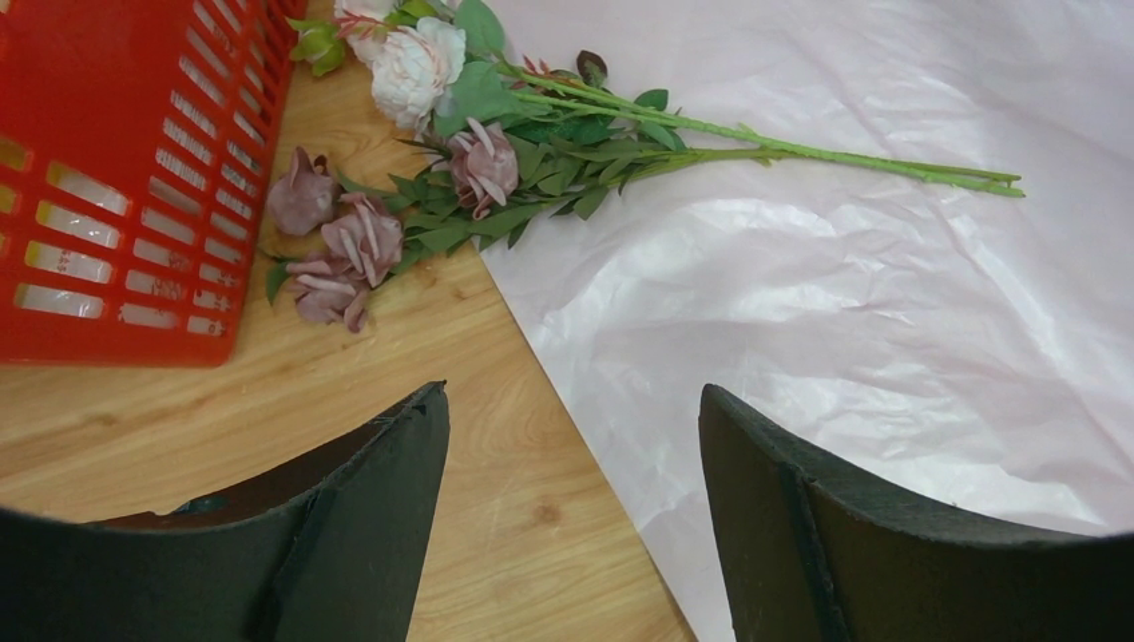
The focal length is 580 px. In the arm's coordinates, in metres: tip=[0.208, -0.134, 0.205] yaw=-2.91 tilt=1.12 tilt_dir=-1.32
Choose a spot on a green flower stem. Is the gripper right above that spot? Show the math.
Green flower stem: at (958, 177)
Going straight down, the gripper lands at: (582, 430)
Gap right in the image ≈ 0.236 m
Gap up in the image ≈ 0.161 m
Image right, in the arm's axes = (cos(yaw), sin(yaw)) = (cos(-2.91), sin(-2.91)) = (-0.973, -0.230)
Image up, in the arm's axes = (-sin(yaw), cos(yaw)) = (0.230, -0.973)
Move = gap right × image right + gap up × image up = 0.236 × (-0.973, -0.230) + 0.161 × (0.230, -0.973) = (-0.193, -0.211) m
New position = tip + move = (0.208, -0.134) + (-0.193, -0.211) = (0.015, -0.345) m
Length of the move = √((-0.193)² + (-0.211)²) = 0.286 m
Lined up (within 0.02 m)? 0.286 ≥ 0.02, so no
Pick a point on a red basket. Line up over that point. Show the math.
Red basket: at (143, 80)
Going straight down, the gripper lands at: (582, 430)
Gap right in the image ≈ -0.187 m
Gap up in the image ≈ 0.136 m
Image right, in the arm's axes = (cos(yaw), sin(yaw)) = (cos(-2.91), sin(-2.91)) = (-0.973, -0.230)
Image up, in the arm's axes = (-sin(yaw), cos(yaw)) = (0.230, -0.973)
Move = gap right × image right + gap up × image up = -0.187 × (-0.973, -0.230) + 0.136 × (0.230, -0.973) = (0.213, -0.089) m
New position = tip + move = (0.208, -0.134) + (0.213, -0.089) = (0.421, -0.223) m
Length of the move = √(0.213² + (-0.089)²) = 0.231 m
Lined up already (within 0.02 m)? 0.231 ≥ 0.02, so no
